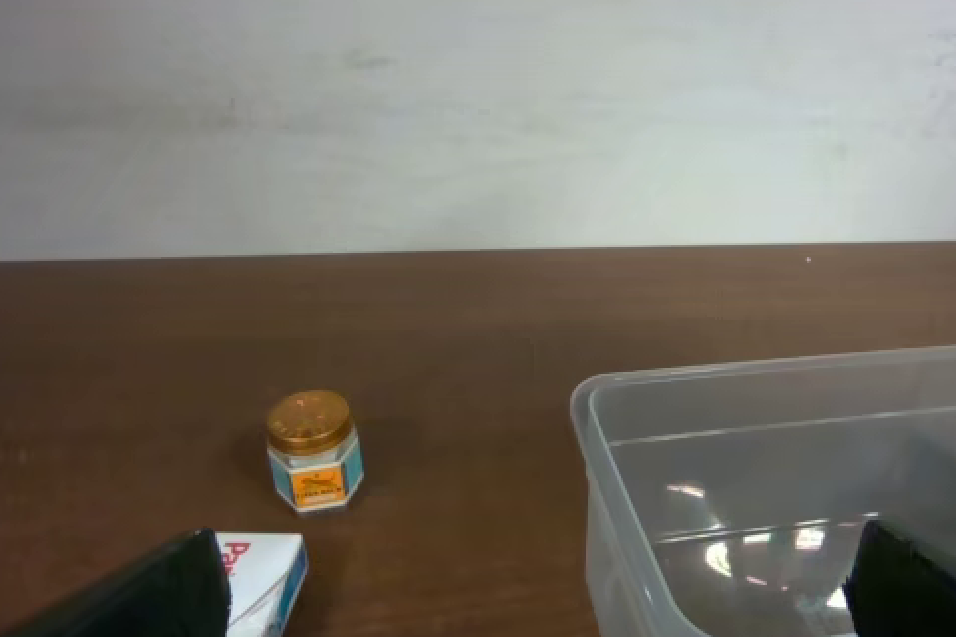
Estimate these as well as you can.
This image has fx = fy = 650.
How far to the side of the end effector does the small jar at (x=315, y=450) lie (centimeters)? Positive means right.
-10.9
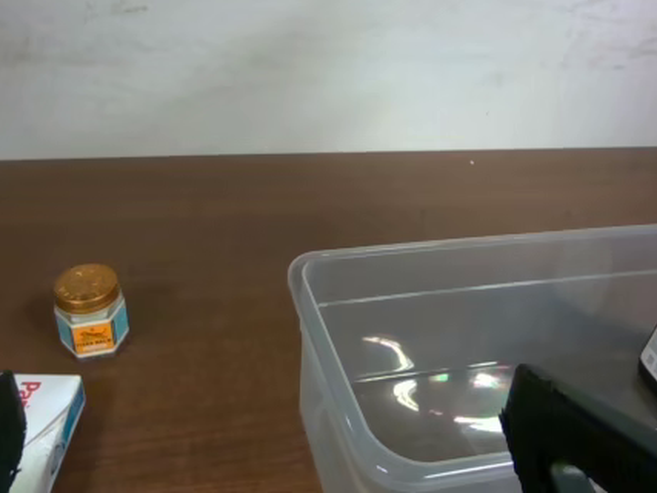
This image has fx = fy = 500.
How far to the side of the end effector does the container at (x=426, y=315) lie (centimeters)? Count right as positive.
9.3
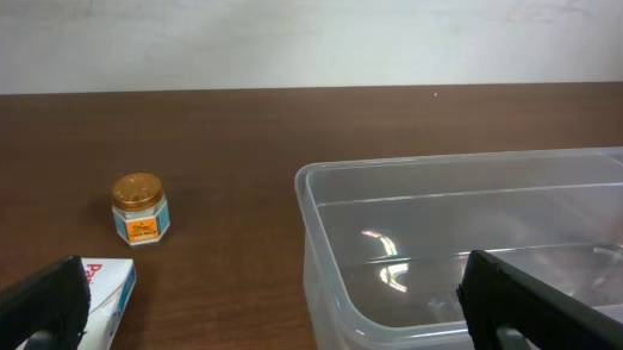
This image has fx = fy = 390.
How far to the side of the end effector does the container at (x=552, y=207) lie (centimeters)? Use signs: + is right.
23.5
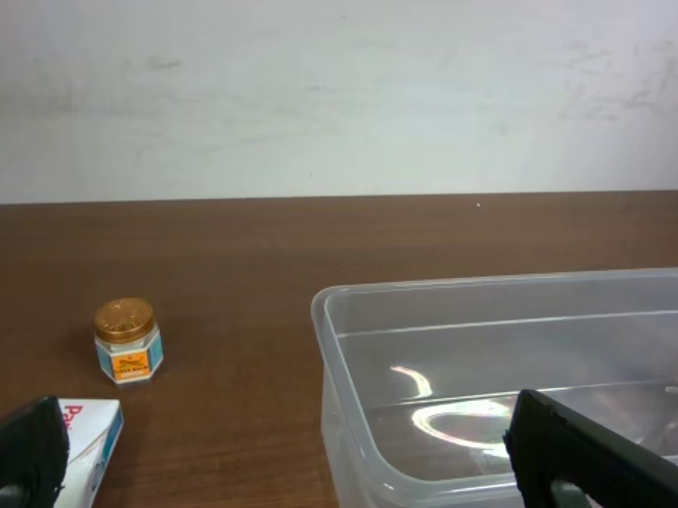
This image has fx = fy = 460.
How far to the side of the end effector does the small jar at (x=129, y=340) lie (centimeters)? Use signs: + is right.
-10.9
